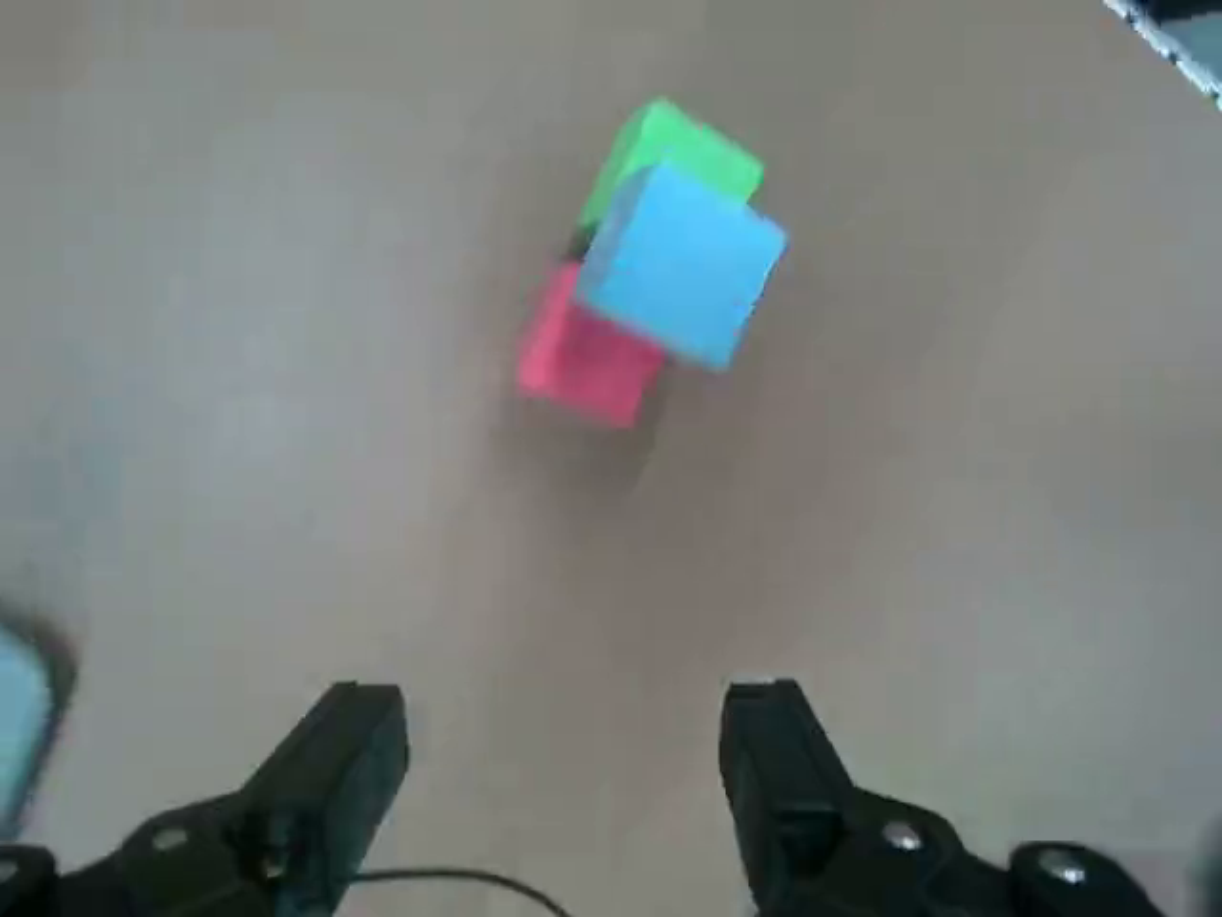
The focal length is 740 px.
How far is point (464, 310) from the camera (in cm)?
38.7
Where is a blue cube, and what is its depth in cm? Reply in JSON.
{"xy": [680, 258], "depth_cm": 29.2}
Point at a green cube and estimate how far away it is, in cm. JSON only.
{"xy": [659, 134], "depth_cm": 33.4}
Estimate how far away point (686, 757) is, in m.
0.486
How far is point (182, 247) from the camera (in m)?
0.351
